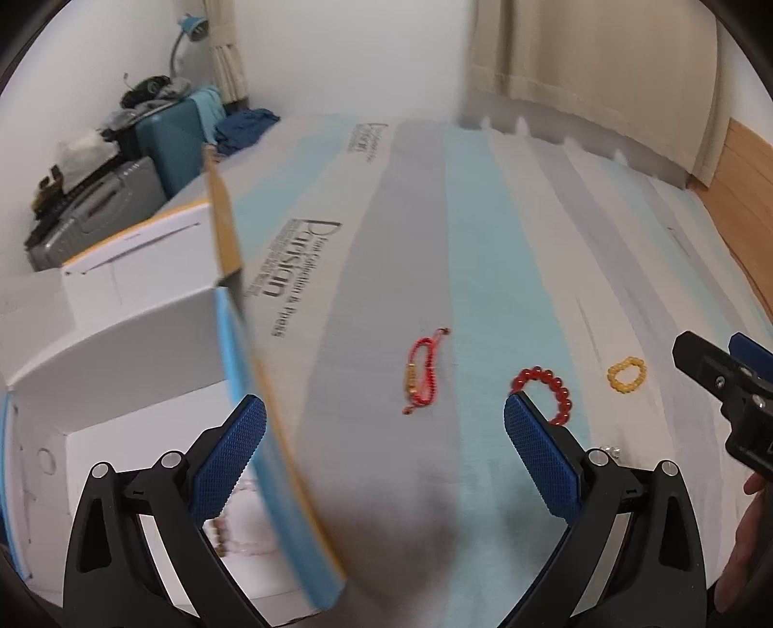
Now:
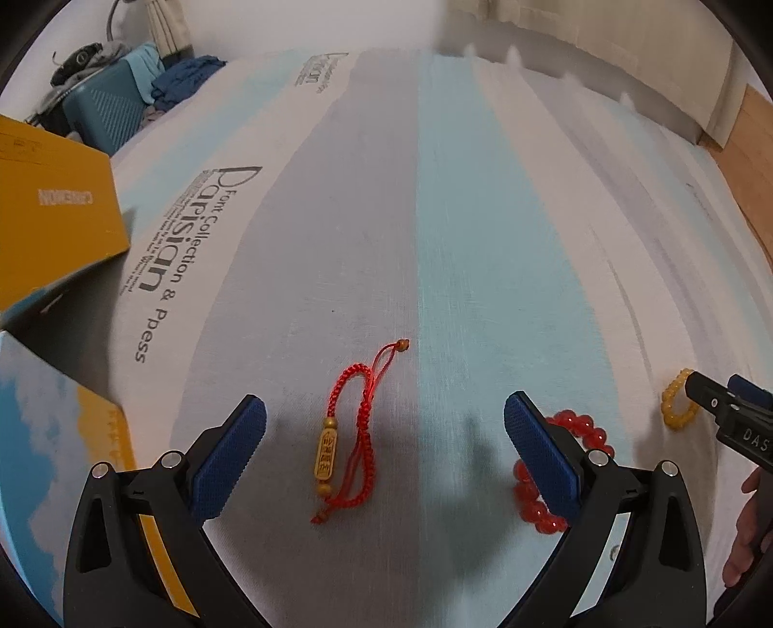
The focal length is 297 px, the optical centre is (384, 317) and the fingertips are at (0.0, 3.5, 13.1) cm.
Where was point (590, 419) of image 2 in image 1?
[550, 372]
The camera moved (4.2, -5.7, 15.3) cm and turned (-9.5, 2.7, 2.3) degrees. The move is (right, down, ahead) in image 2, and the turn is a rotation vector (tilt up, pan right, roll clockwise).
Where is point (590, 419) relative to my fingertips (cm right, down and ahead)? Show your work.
Match in image 1: (550, 372)
Lens distortion: too large to triangulate
Estimated depth ~ 14.1 cm
Right of the camera ~ 12.5 cm
Down from the camera ~ 6.2 cm
Offset = (right, down, depth) - fingertips = (12.5, 6.2, 14.1) - (0.0, 3.5, 13.1) = (12.5, 2.7, 1.0) cm
Would the fingertips close on that exact spot? no
